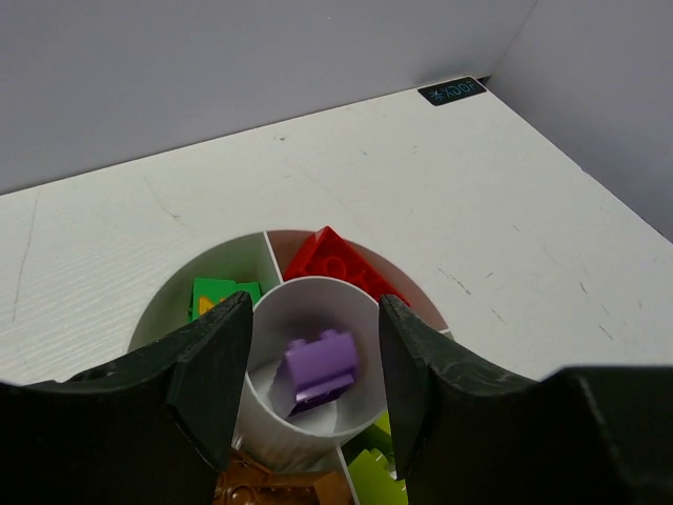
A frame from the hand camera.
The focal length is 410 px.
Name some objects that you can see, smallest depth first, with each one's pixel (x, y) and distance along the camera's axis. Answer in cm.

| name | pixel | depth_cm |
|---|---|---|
| purple toy block | [309, 376] | 16.0 |
| lime green toy block | [372, 483] | 17.0 |
| round divided container | [302, 306] | 17.5 |
| green toy block | [206, 293] | 18.5 |
| red toy block | [325, 253] | 20.2 |
| black rectangular tag | [437, 95] | 50.6 |

